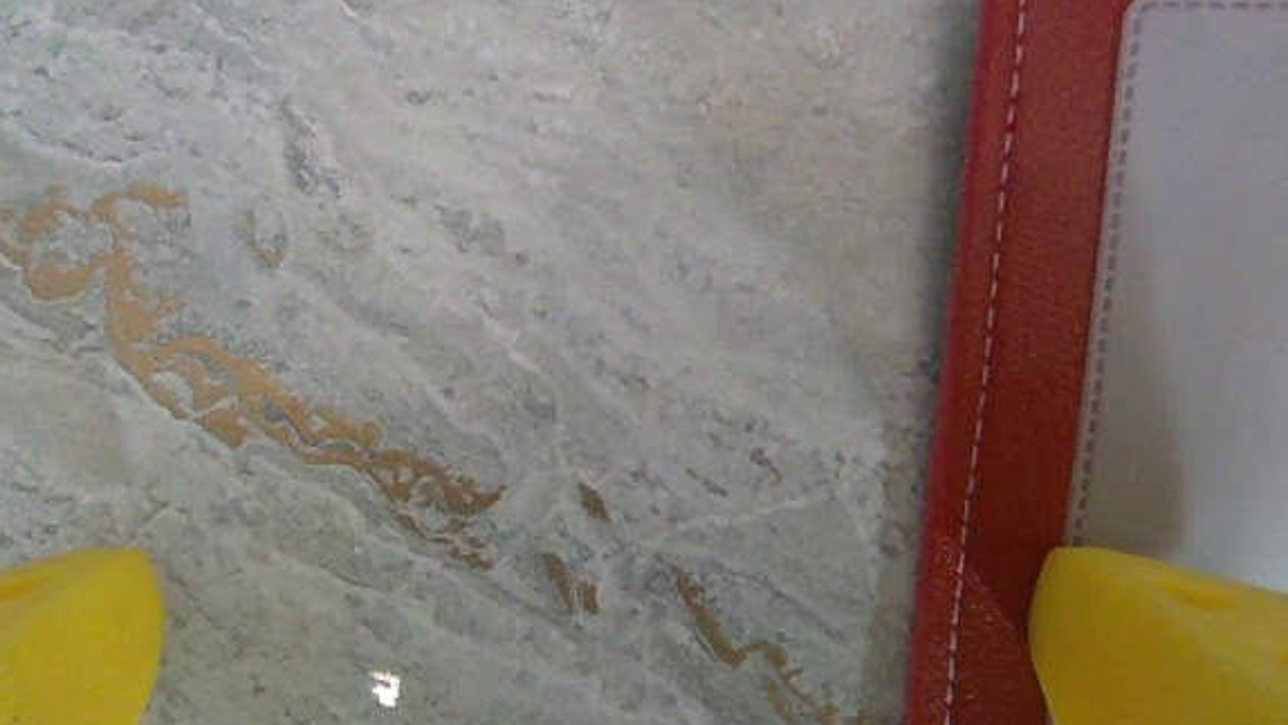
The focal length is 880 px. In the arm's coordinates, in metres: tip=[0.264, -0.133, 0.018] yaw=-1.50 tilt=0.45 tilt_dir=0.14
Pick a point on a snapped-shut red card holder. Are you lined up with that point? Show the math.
Snapped-shut red card holder: pixel (1105, 227)
Spot straight below the gripper: (595, 580)
Gap right in the picture ≈ 0.055 m
Gap up in the picture ≈ 0.039 m
Picture right, in the arm's axes = (cos(yaw), sin(yaw)) = (cos(-1.50), sin(-1.50)) = (0.071, -0.997)
Picture up, in the arm's axes = (-sin(yaw), cos(yaw)) = (0.997, 0.071)
Move = gap right · picture right + gap up · picture up = 0.055 · (0.071, -0.997) + 0.039 · (0.997, 0.071) = (0.043, -0.052) m
Target = tip + move = (0.264, -0.133) + (0.043, -0.052) = (0.307, -0.185) m
Distance to move = √(0.043² + (-0.052)²) = 0.067 m
Lined up (within 0.02 m)? 0.067 ≥ 0.02, so no
